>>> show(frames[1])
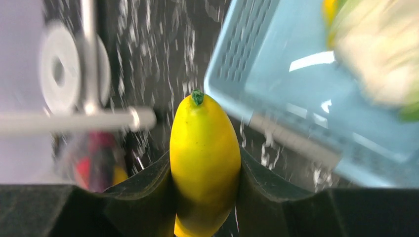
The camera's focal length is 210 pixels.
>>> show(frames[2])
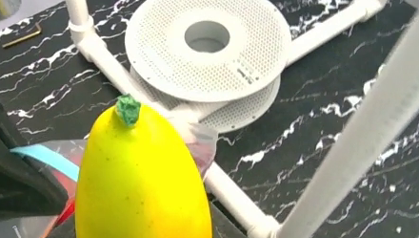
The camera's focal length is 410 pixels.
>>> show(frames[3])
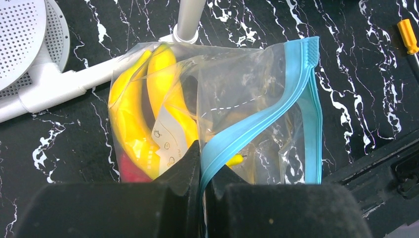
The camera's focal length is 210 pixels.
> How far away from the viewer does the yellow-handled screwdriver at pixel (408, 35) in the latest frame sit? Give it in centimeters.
41.4 cm.
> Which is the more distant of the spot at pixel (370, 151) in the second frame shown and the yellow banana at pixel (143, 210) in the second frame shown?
The spot at pixel (370, 151) in the second frame shown.
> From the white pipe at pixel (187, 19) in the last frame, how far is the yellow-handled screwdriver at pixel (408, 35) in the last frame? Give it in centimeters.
45.7 cm.
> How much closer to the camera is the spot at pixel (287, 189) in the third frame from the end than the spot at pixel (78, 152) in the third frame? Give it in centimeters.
22.1 cm.
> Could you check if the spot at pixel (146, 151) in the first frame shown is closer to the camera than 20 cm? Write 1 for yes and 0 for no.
0
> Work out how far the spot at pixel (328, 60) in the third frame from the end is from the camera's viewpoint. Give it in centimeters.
23.1 cm.
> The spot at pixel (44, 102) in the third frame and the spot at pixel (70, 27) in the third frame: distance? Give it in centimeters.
11.6 cm.
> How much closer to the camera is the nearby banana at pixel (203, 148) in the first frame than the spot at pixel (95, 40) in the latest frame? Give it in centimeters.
21.7 cm.
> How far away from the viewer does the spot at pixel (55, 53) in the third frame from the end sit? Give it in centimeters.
46.0 cm.
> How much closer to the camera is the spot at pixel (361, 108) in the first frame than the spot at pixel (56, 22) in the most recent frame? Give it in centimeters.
7.4 cm.
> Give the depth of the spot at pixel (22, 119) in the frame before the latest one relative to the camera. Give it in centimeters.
50.4 cm.
